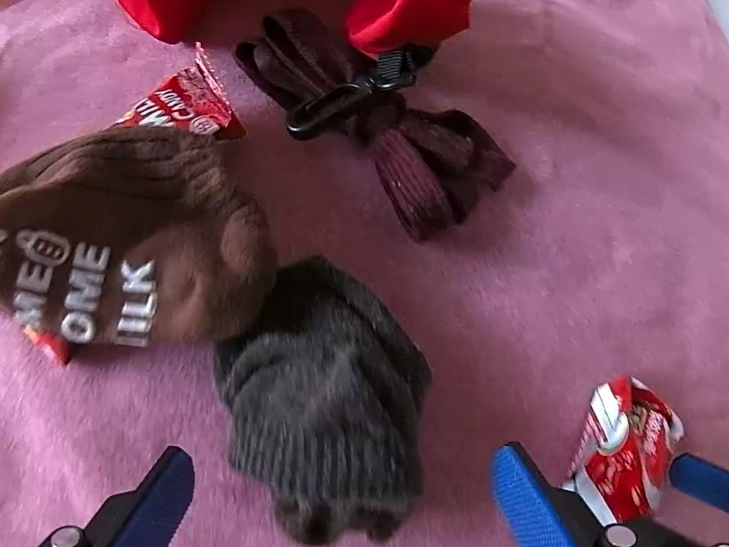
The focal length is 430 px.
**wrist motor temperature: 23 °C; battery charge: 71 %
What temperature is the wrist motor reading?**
23 °C

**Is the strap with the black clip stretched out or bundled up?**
It is bundled up into a bow-like shape.

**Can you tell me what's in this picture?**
A gripper with blue pads is over a pink cloth holding a brown fabric item with white lettering, a dark gray knit item, a bundled maroon strap with a black clip, red wrappers and something bright red at the top edge.

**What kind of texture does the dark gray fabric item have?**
It has a ribbed knit texture.

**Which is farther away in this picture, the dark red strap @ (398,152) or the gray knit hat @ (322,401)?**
The dark red strap

